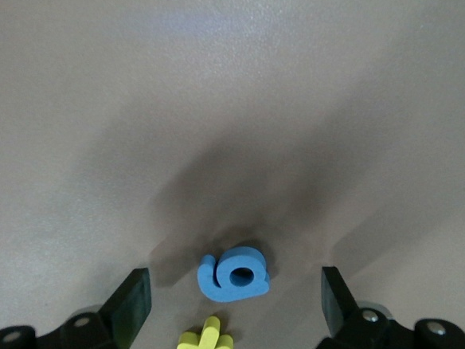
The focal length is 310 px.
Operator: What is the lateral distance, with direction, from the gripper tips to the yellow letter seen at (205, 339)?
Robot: 1.5 centimeters left.
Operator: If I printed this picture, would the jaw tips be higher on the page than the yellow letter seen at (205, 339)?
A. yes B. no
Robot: A. yes
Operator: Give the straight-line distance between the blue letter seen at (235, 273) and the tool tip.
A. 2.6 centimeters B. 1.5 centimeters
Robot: B. 1.5 centimeters
